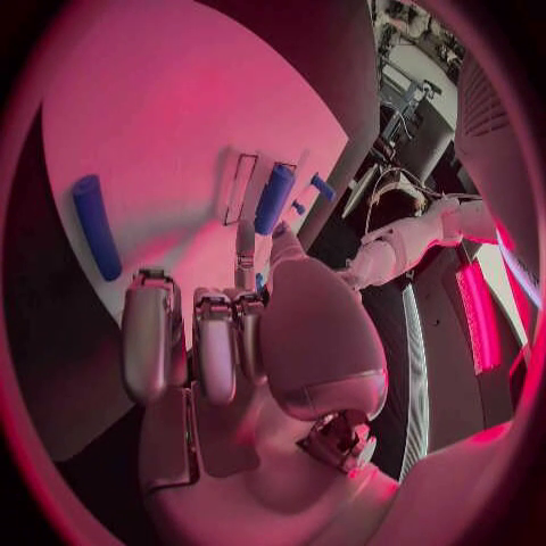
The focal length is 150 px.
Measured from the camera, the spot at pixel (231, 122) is 3.3 inches away.
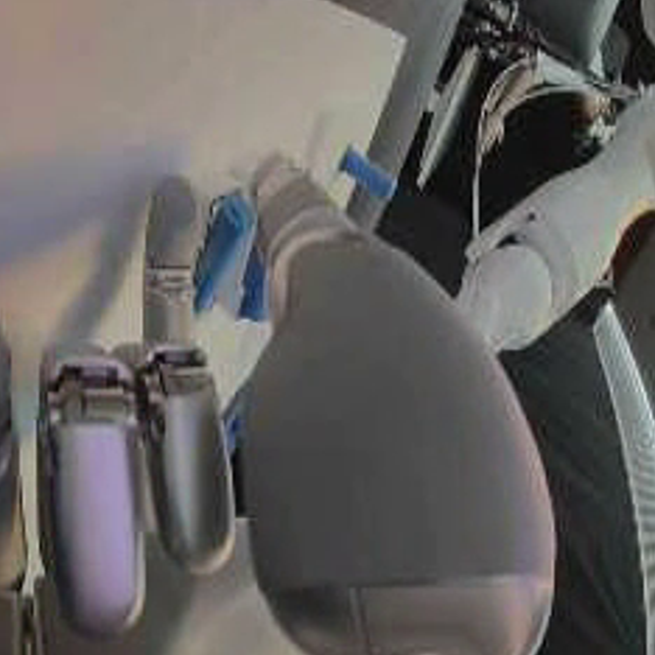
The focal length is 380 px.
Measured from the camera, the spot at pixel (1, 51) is 1.9 inches away.
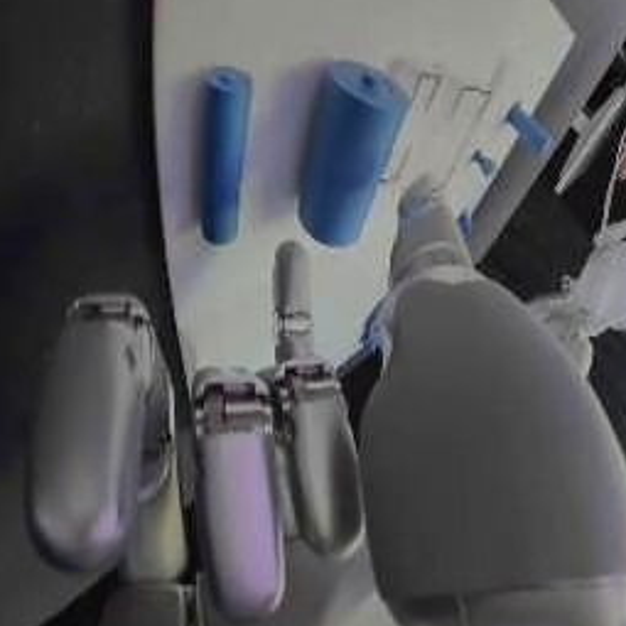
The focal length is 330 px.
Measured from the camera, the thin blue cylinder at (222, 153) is 3.7 inches away.
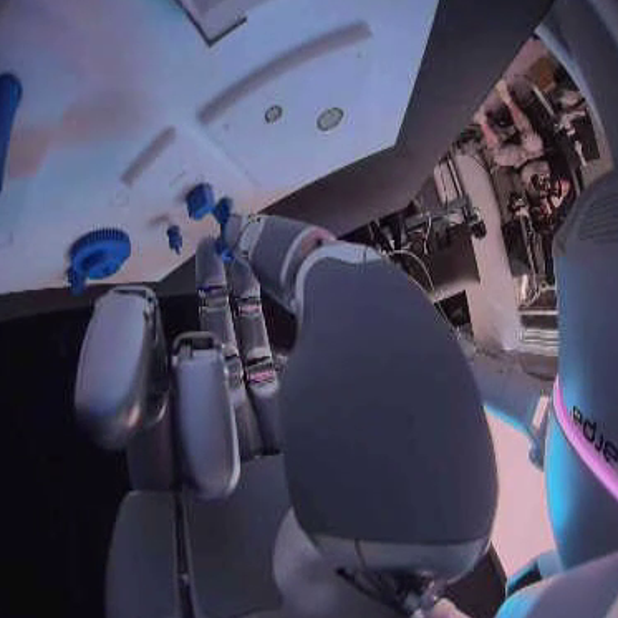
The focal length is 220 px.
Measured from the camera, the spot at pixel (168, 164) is 5.0 inches away.
